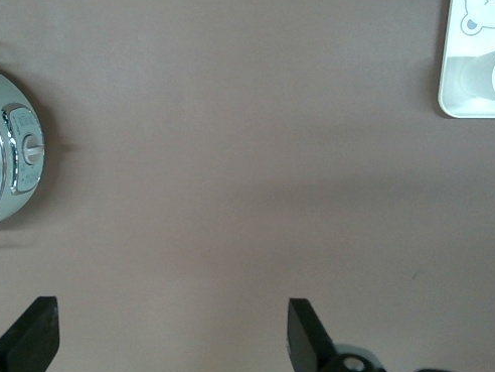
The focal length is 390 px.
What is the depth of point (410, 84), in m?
0.571
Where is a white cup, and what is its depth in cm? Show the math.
Location: (488, 77)
Edges: (487, 53), (487, 98)
Apparent size = 98 − 53 = 45 px
Real size ≈ 5.8 cm
Distance = focal length × real size / apparent size = 390 × 5.8 / 45 = 50.3 cm
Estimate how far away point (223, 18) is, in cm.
56.4
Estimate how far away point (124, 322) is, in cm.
66.7
